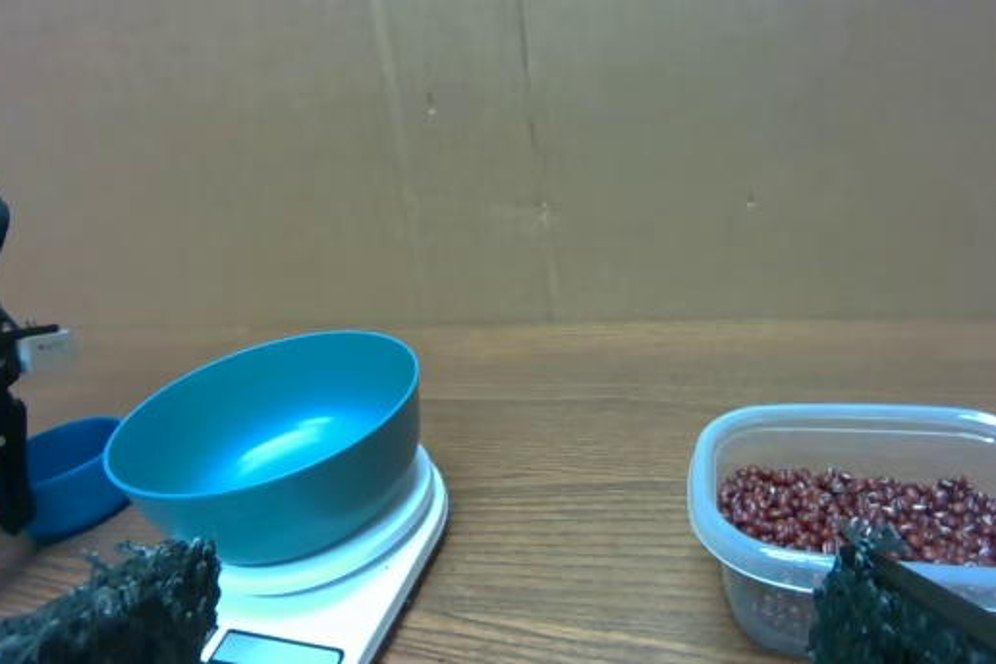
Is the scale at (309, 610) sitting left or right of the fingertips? Left
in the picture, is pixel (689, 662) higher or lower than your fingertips Lower
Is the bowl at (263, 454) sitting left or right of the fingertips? Left
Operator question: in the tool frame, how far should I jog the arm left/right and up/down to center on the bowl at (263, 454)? 7 in to the left, 6 in down
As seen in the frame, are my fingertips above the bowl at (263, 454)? No
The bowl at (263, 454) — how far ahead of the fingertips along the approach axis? About 10 in
